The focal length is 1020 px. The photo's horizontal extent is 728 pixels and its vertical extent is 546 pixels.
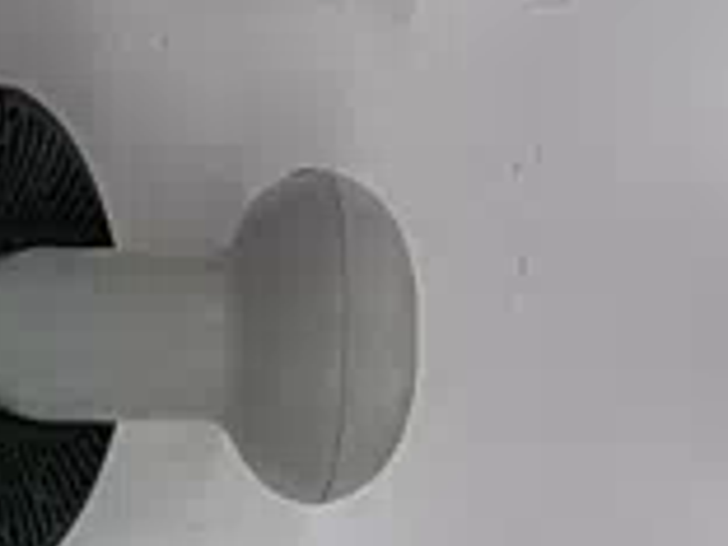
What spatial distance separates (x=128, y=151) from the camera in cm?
24.8

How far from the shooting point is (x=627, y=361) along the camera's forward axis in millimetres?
388

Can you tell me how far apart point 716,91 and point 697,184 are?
0.133 ft

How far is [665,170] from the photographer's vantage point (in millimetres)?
397

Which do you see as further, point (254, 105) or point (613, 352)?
point (613, 352)

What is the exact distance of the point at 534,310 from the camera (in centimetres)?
35.0

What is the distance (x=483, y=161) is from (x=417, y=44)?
0.045 metres

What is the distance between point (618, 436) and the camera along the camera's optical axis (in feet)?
1.273

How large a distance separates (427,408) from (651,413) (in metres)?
0.127

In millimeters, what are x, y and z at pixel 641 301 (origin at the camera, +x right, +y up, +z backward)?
(109, -11, -392)

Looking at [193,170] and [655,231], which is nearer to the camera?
[193,170]

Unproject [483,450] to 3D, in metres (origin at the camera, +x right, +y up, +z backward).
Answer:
(0.040, -0.060, -0.337)

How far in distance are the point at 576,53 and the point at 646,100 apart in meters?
0.045

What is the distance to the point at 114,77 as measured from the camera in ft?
0.805

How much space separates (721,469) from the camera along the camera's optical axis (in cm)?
44.0

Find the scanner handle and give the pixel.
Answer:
[170, 333]

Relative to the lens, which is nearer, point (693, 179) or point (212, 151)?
point (212, 151)

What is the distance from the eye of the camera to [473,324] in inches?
13.00
